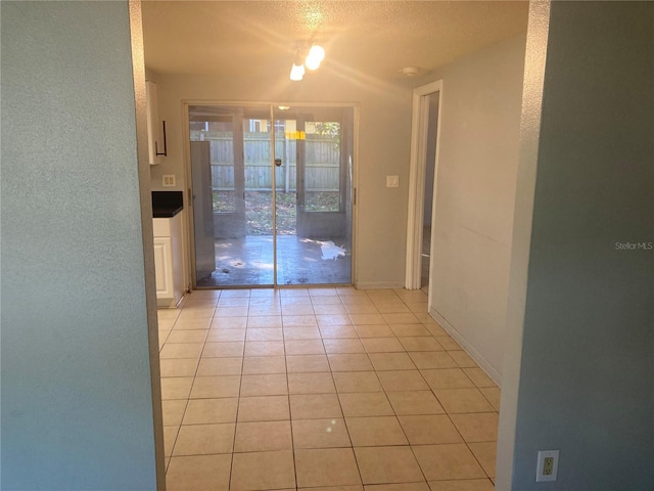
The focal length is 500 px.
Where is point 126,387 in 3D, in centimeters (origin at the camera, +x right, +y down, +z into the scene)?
(-64, 45, 160)

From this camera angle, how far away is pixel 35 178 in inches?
57.1

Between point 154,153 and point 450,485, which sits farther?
point 154,153

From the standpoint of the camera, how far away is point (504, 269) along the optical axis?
3141mm

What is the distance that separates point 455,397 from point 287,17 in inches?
94.4

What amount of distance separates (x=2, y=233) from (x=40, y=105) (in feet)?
1.29

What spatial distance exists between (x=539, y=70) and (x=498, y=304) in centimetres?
194

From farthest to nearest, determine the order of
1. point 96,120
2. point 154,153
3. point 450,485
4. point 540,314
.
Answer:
point 154,153 > point 450,485 > point 540,314 > point 96,120

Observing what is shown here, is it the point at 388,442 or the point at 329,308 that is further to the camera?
the point at 329,308

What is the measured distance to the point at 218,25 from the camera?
2.90 metres

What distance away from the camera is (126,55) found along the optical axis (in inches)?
55.9

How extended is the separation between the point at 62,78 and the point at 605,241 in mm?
1772

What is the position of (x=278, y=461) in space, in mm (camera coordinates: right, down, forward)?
(-231, 1028, 2373)

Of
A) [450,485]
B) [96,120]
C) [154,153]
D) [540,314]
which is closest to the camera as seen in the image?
[96,120]

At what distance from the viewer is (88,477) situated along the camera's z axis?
1.64m

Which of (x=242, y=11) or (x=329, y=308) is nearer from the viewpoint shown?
(x=242, y=11)

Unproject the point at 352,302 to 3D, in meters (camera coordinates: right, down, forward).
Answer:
(0.24, 0.55, 4.88)

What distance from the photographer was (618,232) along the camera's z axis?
1681 mm

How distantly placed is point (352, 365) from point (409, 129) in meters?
2.68

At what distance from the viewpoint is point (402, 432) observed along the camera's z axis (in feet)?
8.67

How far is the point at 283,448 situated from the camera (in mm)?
2482

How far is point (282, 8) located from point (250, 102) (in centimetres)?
246

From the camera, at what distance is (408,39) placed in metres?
3.26
